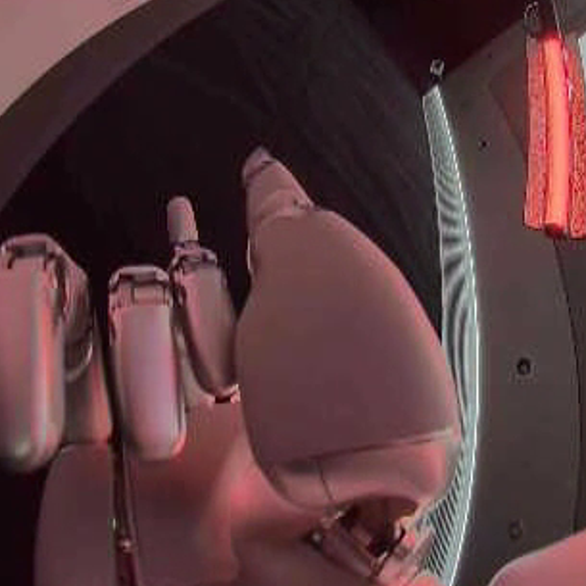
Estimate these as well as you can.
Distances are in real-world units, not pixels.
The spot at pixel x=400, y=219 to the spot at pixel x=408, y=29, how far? Approx. 210.6 cm
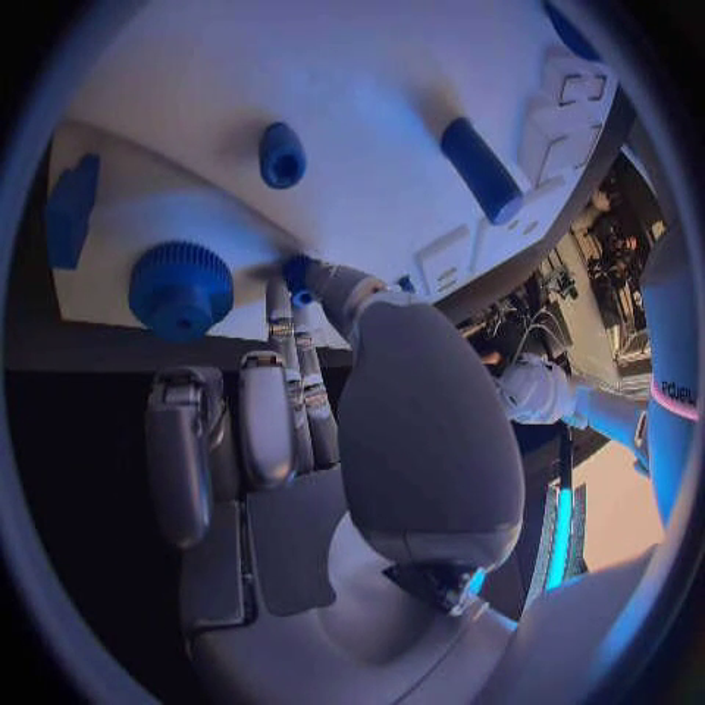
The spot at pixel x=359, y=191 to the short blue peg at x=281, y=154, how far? Approx. 5.0 cm
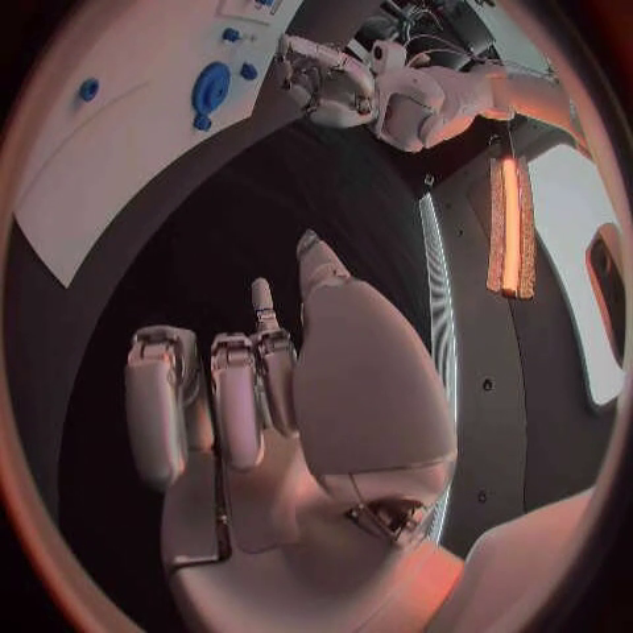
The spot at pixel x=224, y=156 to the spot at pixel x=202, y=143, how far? Approx. 10.4 cm
